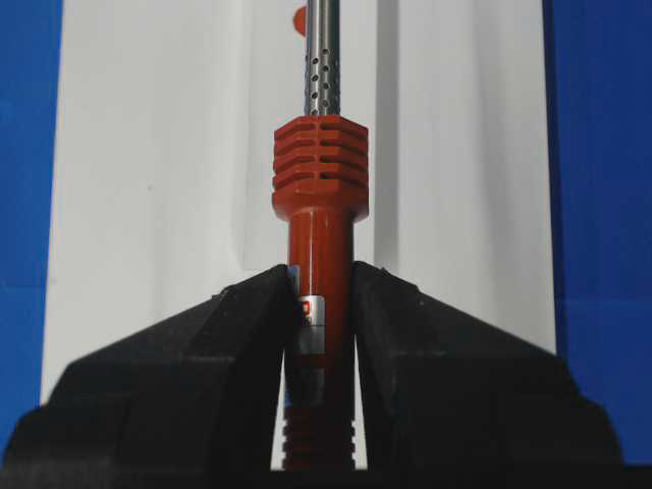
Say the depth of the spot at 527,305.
It's about 29.8 centimetres away.
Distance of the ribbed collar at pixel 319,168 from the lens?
Roughly 15.5 centimetres from the viewpoint.
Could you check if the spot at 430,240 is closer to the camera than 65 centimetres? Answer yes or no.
yes
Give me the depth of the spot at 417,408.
It's 7.7 centimetres away.
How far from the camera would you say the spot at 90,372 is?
Estimated at 8.1 centimetres.
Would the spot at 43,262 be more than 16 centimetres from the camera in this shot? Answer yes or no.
yes
